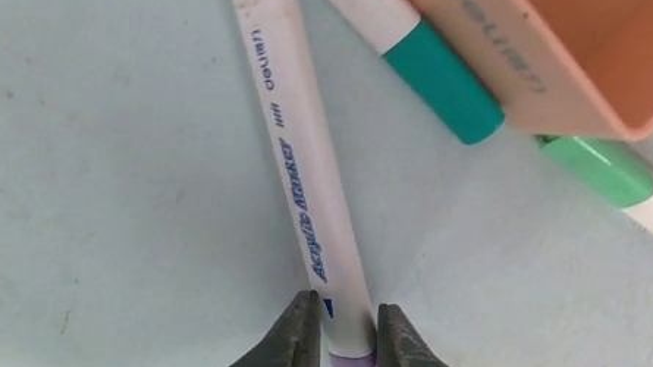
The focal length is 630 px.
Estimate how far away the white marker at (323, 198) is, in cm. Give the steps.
Real size ≈ 1.2 cm
Opposite edges: (290, 207), (343, 194)
Size in the image = √((343 − 290)² + (207 − 194)²) = 55 px
Depth = focal length × real size / size in the image = 630 × 1.2 / 55 = 13.7 cm
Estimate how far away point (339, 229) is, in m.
0.142
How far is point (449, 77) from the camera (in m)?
0.139
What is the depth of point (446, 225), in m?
0.158
